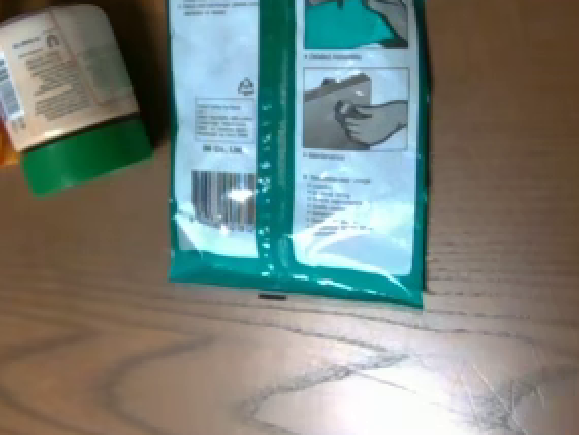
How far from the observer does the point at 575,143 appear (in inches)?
11.93

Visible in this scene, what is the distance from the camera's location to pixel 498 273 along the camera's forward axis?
1.072ft

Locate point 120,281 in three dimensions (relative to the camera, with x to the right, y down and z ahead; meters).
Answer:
(-0.101, 0.038, 0.394)

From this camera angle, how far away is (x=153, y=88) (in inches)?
14.09

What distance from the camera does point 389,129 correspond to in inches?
12.22

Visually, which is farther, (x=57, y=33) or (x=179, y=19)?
(x=179, y=19)

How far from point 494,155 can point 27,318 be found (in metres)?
0.303

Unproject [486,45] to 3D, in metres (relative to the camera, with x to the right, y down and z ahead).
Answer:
(0.090, -0.079, 0.304)

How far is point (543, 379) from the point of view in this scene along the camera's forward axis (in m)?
0.332

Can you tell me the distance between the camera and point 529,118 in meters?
0.306

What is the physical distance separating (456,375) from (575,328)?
0.063m

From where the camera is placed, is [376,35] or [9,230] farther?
[9,230]

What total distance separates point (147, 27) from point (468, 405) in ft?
0.860

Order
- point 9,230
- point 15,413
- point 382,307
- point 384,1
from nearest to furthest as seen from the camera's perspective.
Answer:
1. point 384,1
2. point 382,307
3. point 9,230
4. point 15,413

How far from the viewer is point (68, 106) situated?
0.998 ft

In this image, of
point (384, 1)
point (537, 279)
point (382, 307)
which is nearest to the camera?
point (384, 1)

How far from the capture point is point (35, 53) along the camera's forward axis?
0.982ft

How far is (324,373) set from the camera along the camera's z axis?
0.368m

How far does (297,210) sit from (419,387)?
4.53 inches

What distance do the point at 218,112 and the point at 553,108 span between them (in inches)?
6.32

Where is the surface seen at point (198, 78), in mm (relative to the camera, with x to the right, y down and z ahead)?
(-47, -72, 338)

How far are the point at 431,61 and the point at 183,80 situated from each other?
12.6cm

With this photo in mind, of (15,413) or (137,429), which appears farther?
(15,413)
